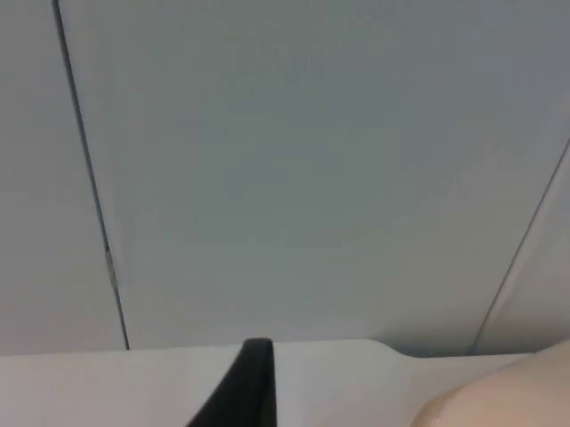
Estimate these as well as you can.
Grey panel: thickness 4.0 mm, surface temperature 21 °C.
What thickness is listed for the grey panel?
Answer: The grey panel's thickness is listed as 4.0 mm.
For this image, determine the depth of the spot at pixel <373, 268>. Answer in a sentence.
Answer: Looking through the camera, the spot at pixel <373, 268> is about 21.4 in away.
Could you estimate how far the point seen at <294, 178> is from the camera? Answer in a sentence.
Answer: The distance between the camera and the point seen at <294, 178> comes out to 17.9 in.
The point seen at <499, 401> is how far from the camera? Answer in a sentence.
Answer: The point seen at <499, 401> lies at roughly 12.8 in from the camera.
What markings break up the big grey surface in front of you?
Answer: Thin, dark, slanted lines that look like seams run down it on the left and right.
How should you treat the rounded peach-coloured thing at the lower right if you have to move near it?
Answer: Move slowly and avoid pressing on it, since it could be part of a person or something soft.
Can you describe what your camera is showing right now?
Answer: I see a smooth grey panelled surface above a paler strip, with a black pointed shape at the bottom centre and a rounded peach-coloured shape at the lower right.
